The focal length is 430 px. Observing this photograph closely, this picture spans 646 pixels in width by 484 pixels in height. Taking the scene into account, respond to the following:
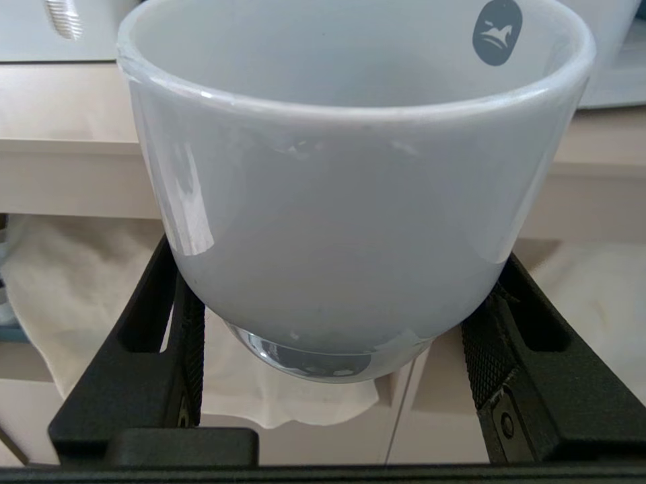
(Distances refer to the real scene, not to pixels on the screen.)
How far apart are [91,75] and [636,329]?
0.89 m

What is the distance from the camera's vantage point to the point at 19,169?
0.46 m

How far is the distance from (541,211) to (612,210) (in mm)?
70

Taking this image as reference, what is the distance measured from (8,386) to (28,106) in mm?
551

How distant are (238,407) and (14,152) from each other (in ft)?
1.70

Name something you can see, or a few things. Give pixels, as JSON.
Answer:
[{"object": "cup", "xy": [350, 188]}]

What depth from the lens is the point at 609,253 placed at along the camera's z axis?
2.088 ft

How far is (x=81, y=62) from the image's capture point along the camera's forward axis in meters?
0.62

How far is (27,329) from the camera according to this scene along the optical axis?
728 mm

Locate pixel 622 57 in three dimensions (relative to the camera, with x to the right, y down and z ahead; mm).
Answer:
(322, -200, 493)

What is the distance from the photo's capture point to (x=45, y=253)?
745 mm

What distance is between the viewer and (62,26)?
59.4 centimetres

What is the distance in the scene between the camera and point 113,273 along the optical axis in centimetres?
72.8

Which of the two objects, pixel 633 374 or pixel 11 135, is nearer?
pixel 11 135

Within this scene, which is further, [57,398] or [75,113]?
[57,398]

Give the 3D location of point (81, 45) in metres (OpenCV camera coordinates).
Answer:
(-0.352, -0.287, 0.608)

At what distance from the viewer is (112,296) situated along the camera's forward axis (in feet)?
2.40

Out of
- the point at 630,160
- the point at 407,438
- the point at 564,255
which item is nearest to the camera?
the point at 630,160
